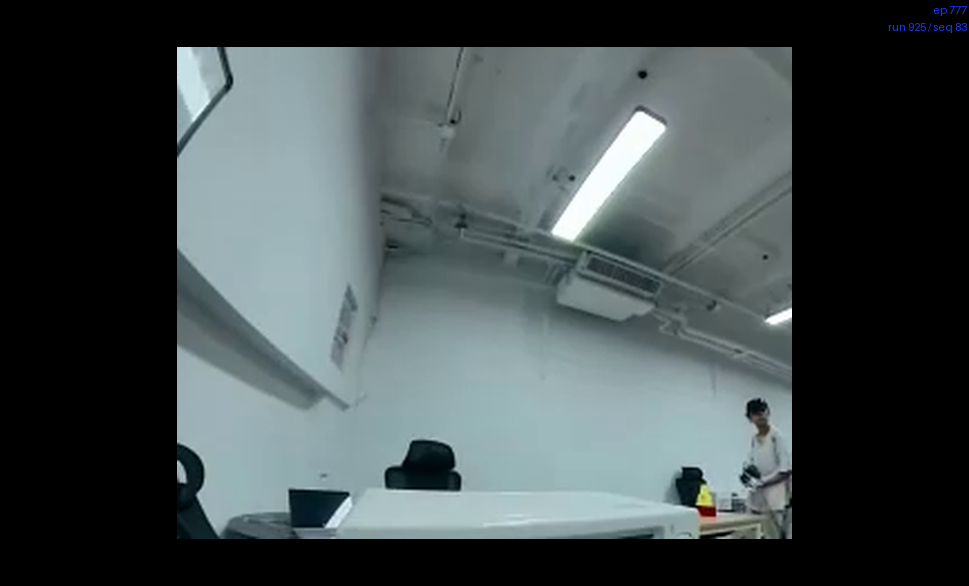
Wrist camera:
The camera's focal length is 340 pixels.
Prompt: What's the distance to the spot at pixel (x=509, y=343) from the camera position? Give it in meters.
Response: Roughly 3.48 metres.

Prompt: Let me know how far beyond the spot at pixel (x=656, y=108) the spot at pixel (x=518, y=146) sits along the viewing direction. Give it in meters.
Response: Roughly 0.42 metres.

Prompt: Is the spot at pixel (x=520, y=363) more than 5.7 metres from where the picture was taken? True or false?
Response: False.

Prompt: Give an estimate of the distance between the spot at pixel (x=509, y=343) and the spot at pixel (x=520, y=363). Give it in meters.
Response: Roughly 0.24 metres.

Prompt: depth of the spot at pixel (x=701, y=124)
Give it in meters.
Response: Roughly 2.16 metres.

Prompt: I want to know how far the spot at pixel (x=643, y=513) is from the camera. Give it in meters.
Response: Roughly 0.30 metres.

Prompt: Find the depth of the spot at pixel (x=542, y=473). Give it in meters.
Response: Roughly 2.94 metres.

